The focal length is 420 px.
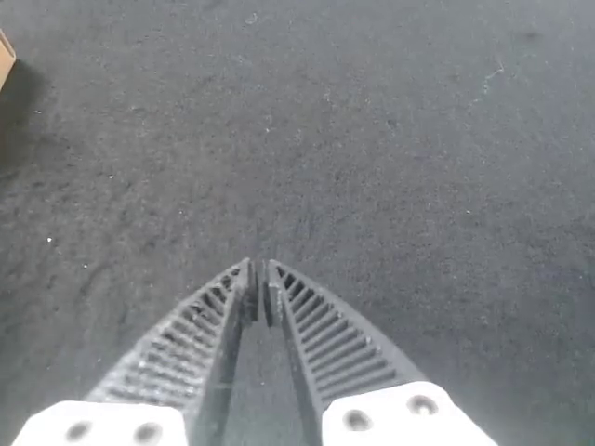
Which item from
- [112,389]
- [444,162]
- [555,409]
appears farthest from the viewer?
[444,162]

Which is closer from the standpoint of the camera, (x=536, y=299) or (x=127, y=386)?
(x=127, y=386)

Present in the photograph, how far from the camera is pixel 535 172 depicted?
0.239 m

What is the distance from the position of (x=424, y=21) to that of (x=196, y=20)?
0.527 ft

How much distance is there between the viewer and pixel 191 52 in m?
0.280

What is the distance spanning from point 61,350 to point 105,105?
14.7 centimetres

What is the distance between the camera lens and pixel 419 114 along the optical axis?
25.8cm

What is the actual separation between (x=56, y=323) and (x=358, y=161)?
17.3cm

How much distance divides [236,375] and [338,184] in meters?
0.112

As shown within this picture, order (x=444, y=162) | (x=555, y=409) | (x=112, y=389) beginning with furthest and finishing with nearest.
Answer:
(x=444, y=162) > (x=555, y=409) > (x=112, y=389)

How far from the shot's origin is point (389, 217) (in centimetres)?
22.4

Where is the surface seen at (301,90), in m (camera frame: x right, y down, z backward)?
(-0.002, -0.084, -0.266)

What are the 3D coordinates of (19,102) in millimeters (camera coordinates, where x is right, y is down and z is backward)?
(-175, -74, -257)

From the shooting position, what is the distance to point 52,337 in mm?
191

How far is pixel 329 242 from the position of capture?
0.217 metres

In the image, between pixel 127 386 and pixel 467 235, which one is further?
pixel 467 235

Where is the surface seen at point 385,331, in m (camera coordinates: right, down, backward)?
(0.038, 0.050, -0.196)

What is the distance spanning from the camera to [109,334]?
7.58 inches

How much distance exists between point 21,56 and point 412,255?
280 millimetres

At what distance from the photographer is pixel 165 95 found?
262 mm

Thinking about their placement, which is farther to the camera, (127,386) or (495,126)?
(495,126)

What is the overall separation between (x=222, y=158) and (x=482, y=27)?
8.15 inches

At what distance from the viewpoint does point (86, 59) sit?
0.903 feet
